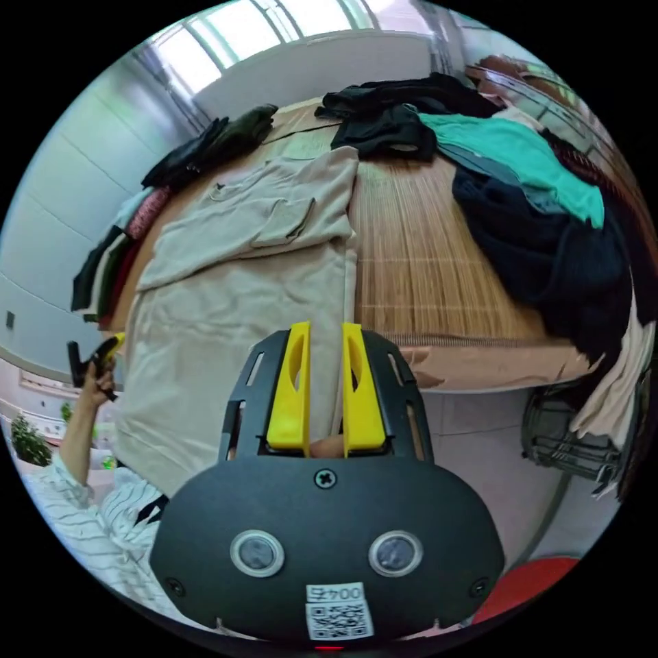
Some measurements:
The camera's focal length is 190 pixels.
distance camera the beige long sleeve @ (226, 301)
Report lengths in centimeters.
around 27.8 centimeters

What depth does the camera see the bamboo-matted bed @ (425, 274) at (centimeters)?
around 22.9 centimeters

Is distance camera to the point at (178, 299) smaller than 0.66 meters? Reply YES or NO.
YES

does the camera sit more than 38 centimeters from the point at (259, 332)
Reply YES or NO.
NO

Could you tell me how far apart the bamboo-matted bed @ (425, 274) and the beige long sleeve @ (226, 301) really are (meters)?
around 0.298 meters

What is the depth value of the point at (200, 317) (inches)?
around 11.1 inches

